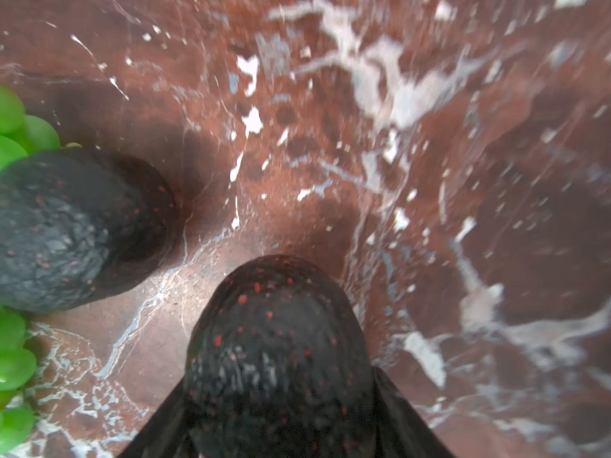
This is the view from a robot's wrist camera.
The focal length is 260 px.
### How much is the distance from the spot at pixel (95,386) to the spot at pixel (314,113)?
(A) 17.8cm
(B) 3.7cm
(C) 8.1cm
(A) 17.8cm

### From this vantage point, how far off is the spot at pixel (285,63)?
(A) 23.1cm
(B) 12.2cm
(B) 12.2cm

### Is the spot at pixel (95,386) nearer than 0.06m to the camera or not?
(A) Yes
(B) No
(B) No

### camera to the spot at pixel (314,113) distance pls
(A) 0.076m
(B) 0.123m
(B) 0.123m

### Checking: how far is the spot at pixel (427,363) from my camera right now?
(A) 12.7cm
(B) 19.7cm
(A) 12.7cm

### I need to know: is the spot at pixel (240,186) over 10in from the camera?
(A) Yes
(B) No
(B) No

